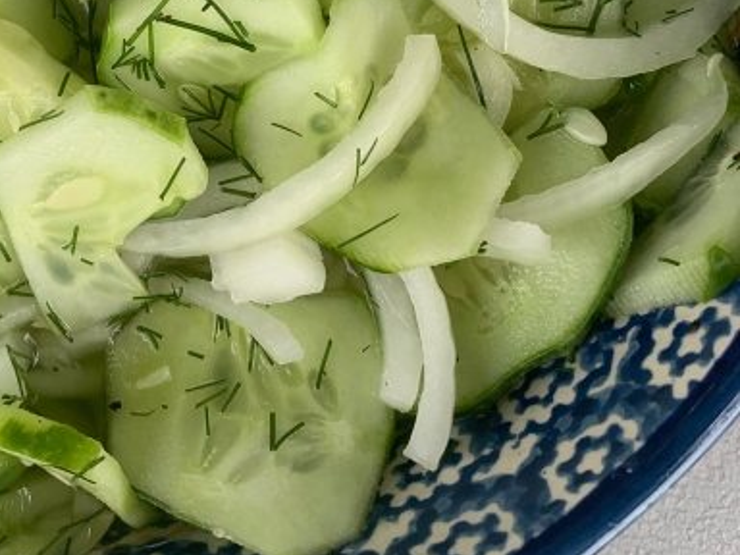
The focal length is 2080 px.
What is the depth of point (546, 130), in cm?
31.4
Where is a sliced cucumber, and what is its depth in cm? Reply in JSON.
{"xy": [532, 293], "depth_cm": 31.0}
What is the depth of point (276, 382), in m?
0.310
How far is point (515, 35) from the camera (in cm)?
30.8
